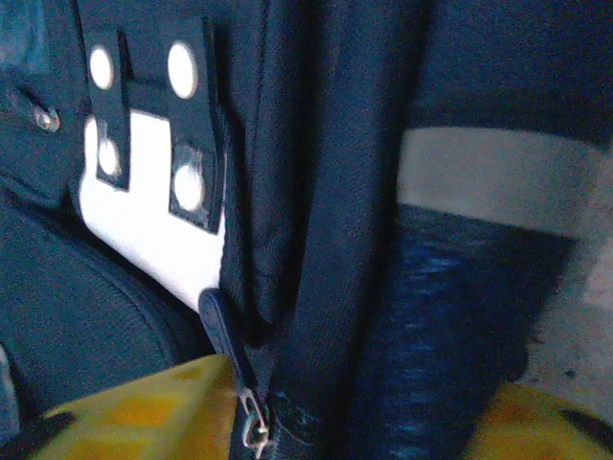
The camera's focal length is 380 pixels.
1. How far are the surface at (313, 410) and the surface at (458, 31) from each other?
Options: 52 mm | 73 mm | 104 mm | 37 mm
73 mm
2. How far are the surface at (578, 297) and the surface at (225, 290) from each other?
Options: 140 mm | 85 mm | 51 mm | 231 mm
85 mm
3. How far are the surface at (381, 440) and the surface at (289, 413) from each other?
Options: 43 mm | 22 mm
22 mm
